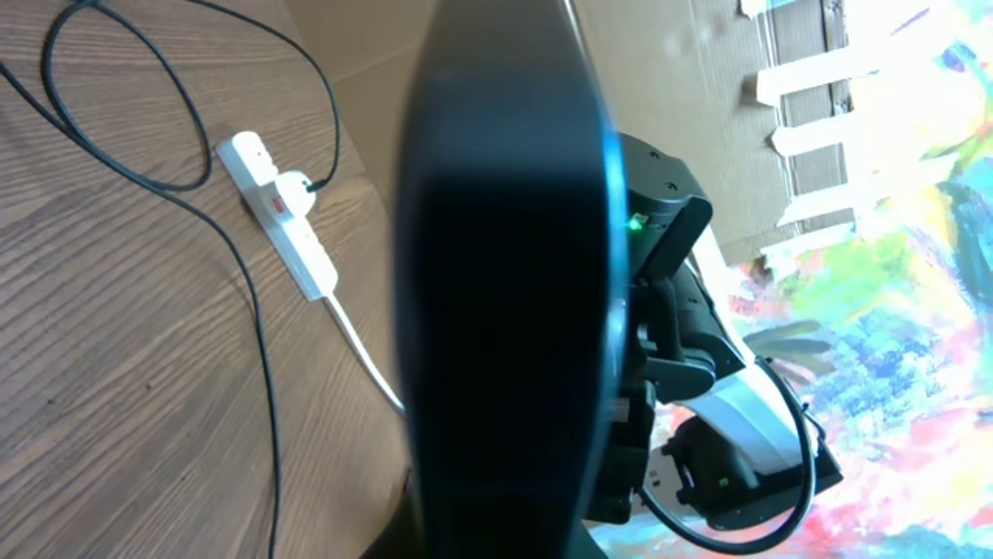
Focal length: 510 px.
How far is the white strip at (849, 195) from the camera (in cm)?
93.0
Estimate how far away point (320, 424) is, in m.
0.553
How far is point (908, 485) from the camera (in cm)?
128.6
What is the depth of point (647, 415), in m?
0.200
